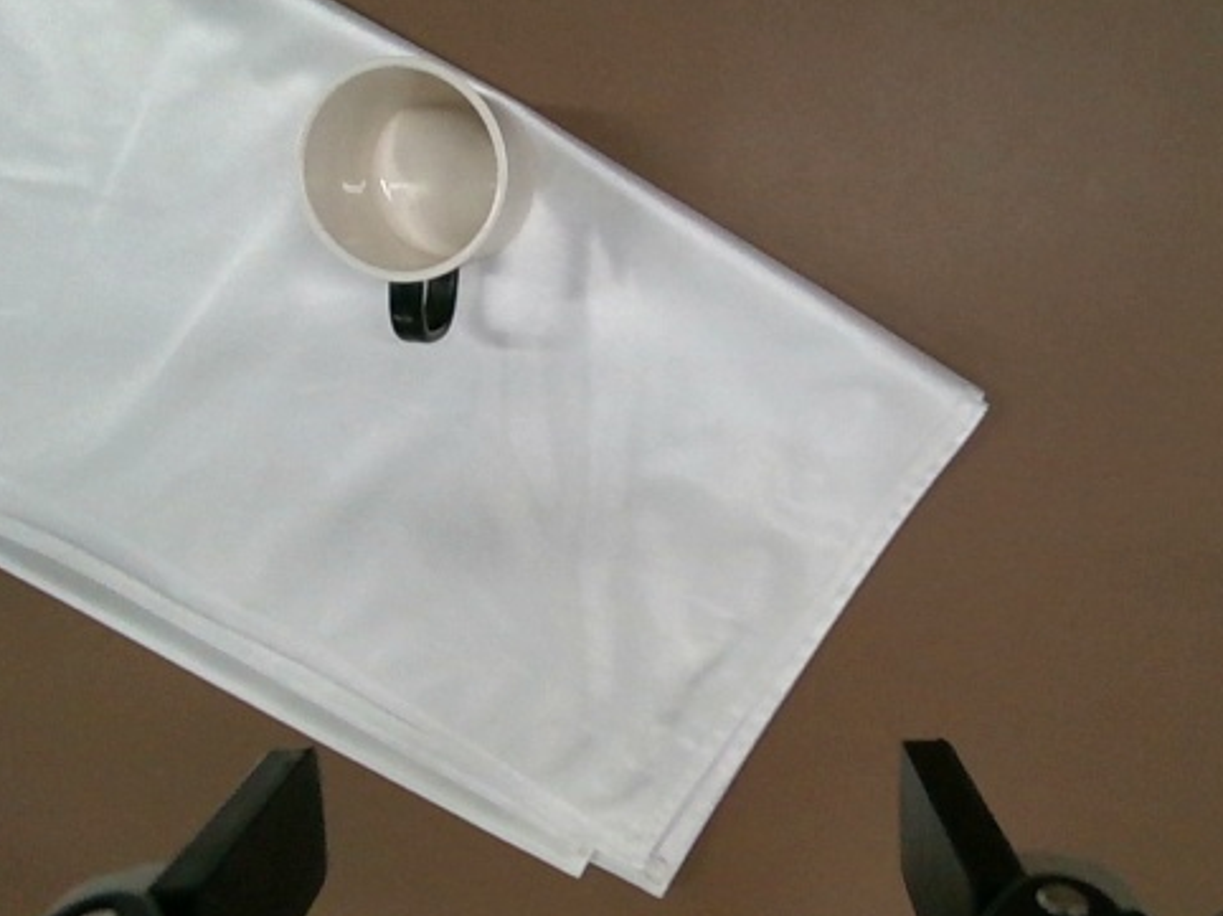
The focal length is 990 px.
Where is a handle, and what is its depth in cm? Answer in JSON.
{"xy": [422, 305], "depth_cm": 47.3}
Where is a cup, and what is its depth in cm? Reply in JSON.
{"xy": [409, 199], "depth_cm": 51.0}
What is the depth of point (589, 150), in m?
0.50
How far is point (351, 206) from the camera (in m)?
0.49
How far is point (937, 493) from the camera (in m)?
0.52
